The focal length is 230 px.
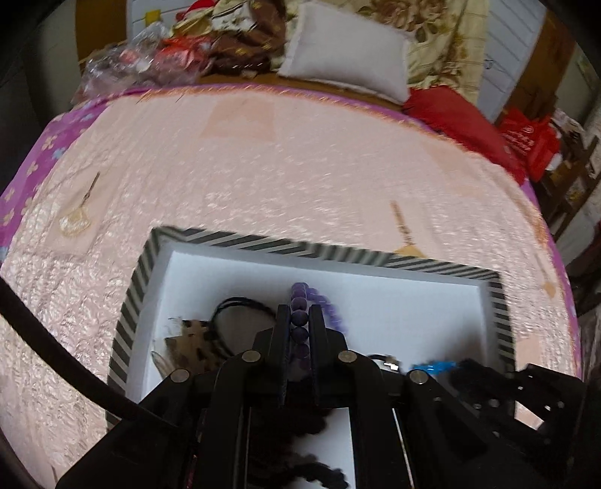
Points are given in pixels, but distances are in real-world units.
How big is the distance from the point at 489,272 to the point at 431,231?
8.8 centimetres

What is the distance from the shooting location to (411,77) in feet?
1.923

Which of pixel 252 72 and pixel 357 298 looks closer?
pixel 357 298

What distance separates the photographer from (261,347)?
8.9cm

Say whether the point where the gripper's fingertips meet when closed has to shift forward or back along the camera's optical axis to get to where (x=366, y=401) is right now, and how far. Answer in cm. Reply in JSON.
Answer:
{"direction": "back", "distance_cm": 7.4}

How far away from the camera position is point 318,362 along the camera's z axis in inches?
3.09

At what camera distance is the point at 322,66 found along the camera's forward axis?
497 millimetres

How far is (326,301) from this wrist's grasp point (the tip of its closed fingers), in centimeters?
4.9

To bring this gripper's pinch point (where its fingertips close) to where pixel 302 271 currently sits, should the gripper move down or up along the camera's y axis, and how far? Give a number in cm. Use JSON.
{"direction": "up", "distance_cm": 2.0}

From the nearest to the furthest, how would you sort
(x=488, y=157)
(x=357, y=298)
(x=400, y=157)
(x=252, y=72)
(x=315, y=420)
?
(x=315, y=420), (x=357, y=298), (x=400, y=157), (x=488, y=157), (x=252, y=72)

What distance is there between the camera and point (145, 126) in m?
0.266

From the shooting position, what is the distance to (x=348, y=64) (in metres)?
0.493

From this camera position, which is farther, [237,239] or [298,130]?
[298,130]

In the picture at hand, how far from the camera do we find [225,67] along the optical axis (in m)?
0.471

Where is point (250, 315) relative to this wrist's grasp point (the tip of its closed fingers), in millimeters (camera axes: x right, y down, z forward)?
(-37, 11, 31)

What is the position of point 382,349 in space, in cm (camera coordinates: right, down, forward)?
(6.5, 7.7, 16.3)

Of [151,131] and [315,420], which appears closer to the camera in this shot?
[315,420]

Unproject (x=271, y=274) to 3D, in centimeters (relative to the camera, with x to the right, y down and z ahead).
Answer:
(-2.3, 1.7, 17.9)

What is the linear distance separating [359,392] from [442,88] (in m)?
0.854

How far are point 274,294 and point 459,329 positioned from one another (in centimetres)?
18.2

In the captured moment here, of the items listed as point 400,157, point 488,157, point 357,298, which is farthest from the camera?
point 488,157

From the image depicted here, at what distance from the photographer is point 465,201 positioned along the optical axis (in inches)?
11.48

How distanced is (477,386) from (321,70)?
731 mm

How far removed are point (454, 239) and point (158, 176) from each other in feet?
1.200

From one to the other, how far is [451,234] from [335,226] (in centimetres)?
16.1

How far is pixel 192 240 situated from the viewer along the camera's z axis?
15.8 centimetres

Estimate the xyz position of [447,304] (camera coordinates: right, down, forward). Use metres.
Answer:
(0.145, 0.051, 0.191)
